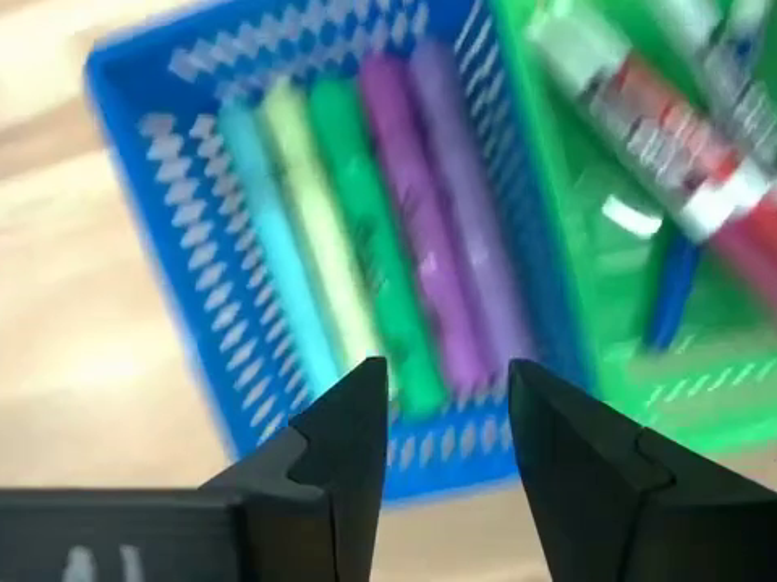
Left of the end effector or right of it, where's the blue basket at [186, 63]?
left
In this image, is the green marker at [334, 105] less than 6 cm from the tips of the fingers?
no
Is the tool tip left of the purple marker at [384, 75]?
no
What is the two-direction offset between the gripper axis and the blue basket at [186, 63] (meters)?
left by 0.076 m, up by 0.067 m
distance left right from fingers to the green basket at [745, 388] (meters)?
right by 0.094 m
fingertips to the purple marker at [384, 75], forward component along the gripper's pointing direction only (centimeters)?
9.1 cm
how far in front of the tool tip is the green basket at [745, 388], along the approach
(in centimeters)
4.5 cm
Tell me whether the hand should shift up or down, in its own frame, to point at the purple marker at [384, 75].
up
